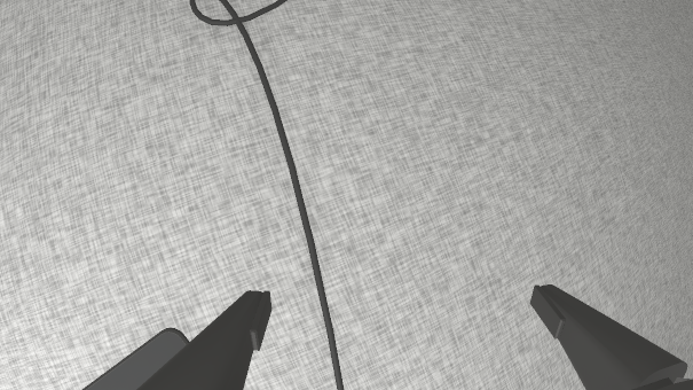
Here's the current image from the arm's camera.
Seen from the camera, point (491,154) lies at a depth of 0.30 m.
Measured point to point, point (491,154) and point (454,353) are 0.16 m apart.
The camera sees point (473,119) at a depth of 0.30 m.
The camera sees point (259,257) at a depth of 0.24 m.
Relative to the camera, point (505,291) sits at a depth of 0.28 m.
